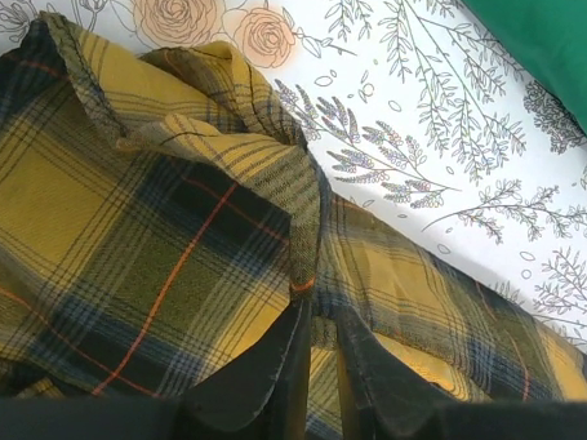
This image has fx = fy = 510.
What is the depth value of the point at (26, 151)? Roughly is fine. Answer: 0.22m
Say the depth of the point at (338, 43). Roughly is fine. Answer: 0.25m
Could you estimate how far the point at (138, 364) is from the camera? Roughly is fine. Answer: 0.25m
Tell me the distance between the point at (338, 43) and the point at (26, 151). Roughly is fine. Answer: 0.15m
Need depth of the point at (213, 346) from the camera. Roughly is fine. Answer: 0.26m
